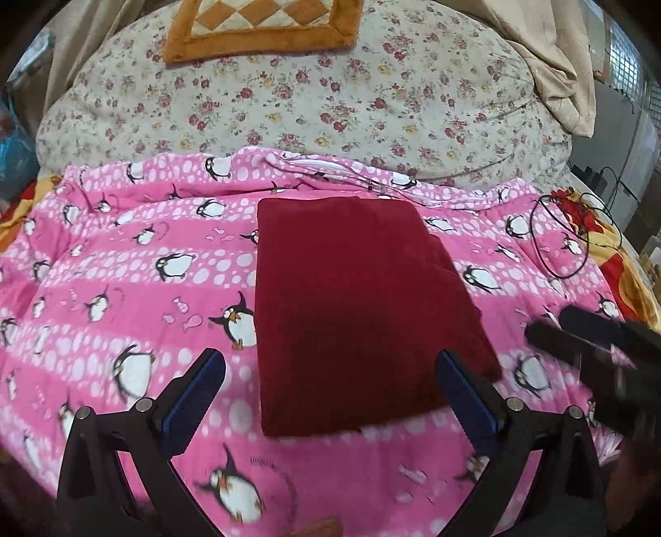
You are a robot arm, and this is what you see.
Looking at this photo, is pixel (x=309, y=321) or pixel (x=197, y=400) farther from where the picture was taken?
A) pixel (x=197, y=400) B) pixel (x=309, y=321)
B
I need to know: is pixel (x=486, y=252) nearer the camera than pixel (x=420, y=482) is?
A) No B) Yes
A
So how far away from us is pixel (x=163, y=110) in this picture?
A) 6.3 in B) 13.9 in C) 9.4 in
B
Is pixel (x=296, y=108) out past 8.8 in from the camera?
A) No B) Yes
B
Find the distance between pixel (x=510, y=196) and the camera.
A) 33.7 in B) 16.8 in C) 4.1 in D) 8.3 in
B
For the log: distance between pixel (x=420, y=482) and pixel (x=510, y=196)?
A) 13.5 in B) 21.4 in C) 8.5 in
B
How long would a straight line from pixel (x=197, y=400) to pixel (x=309, y=321) be?
A) 1.9 in B) 4.7 in C) 3.0 in
B
Please determine how far apart pixel (x=486, y=252) and pixel (x=163, y=110) are.
A) 55.9 in B) 121.3 in C) 25.8 in
C
